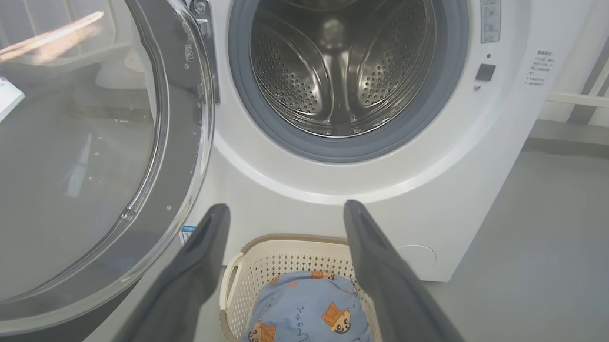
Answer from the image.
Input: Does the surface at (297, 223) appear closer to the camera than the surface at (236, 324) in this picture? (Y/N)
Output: N
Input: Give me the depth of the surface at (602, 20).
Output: ~1.084m
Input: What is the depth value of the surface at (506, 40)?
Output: ~0.371m
